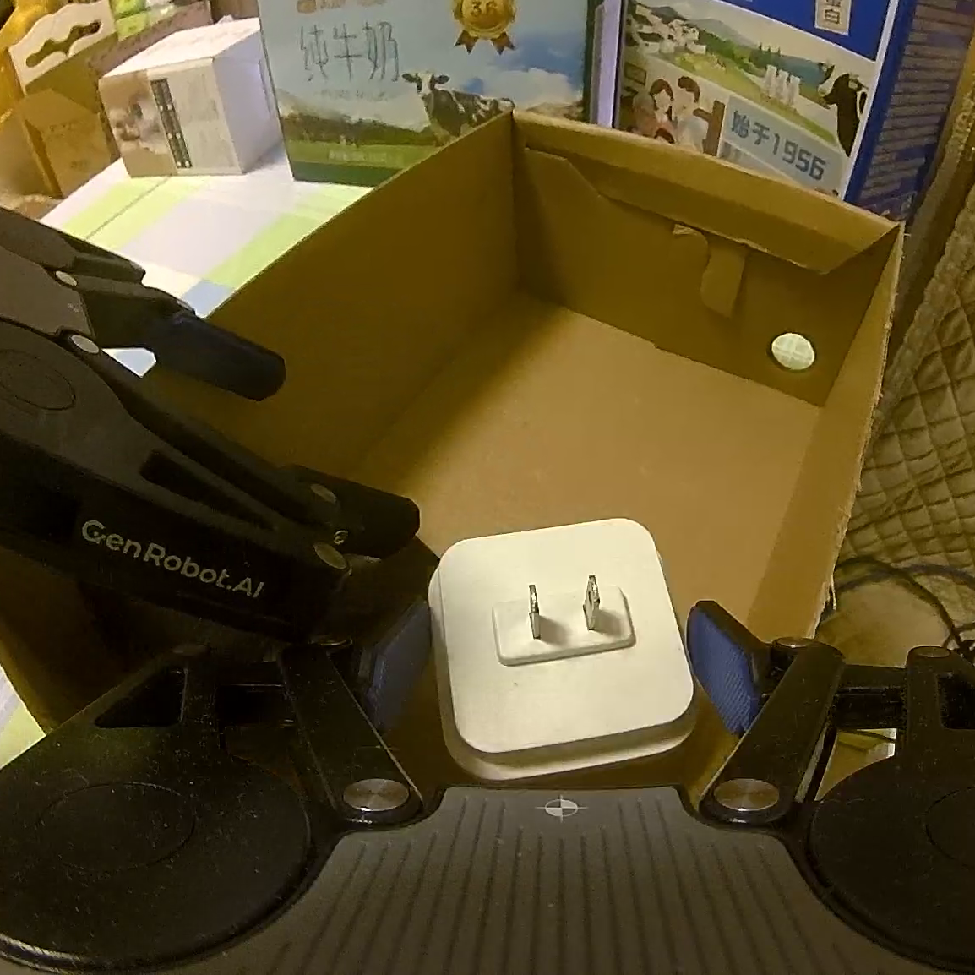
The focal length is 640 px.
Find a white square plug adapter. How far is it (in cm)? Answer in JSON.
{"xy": [559, 645], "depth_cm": 12.7}
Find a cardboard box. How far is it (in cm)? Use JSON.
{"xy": [798, 35], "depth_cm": 27.5}
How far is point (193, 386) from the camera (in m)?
0.204
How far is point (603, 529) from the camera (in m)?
0.148
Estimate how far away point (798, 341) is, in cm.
32.6
